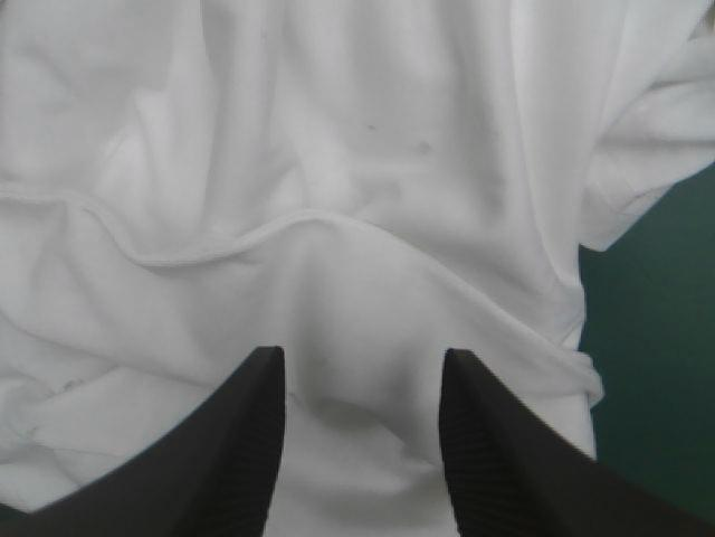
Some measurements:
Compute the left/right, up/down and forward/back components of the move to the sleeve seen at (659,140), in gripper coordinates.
right by 8.0 cm, up by 4.6 cm, forward by 4.8 cm
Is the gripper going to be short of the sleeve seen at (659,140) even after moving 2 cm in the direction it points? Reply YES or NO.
YES
